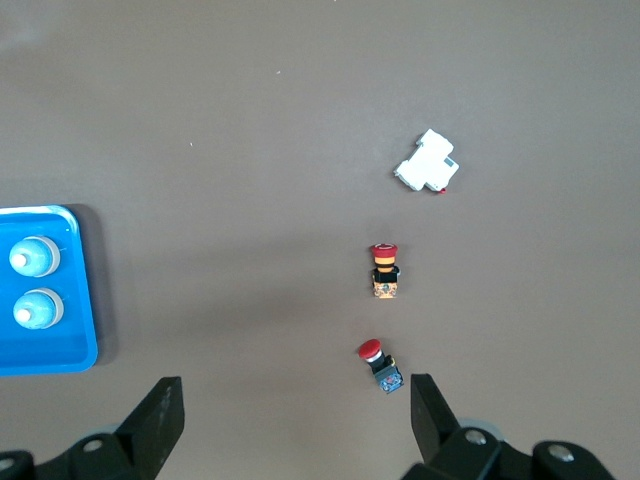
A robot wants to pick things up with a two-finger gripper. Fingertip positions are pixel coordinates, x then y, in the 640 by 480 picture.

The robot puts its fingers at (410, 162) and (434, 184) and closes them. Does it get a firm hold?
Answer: No

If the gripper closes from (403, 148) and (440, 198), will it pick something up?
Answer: Yes

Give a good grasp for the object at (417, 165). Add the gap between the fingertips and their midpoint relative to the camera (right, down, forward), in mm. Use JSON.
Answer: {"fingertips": [[419, 131], [433, 193]], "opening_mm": 90, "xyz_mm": [149, -113, 556]}

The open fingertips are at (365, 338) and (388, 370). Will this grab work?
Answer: No

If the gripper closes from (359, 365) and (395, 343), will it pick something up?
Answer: Yes

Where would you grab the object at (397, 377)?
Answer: [[366, 372], [397, 352]]

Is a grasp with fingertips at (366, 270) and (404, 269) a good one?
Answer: Yes

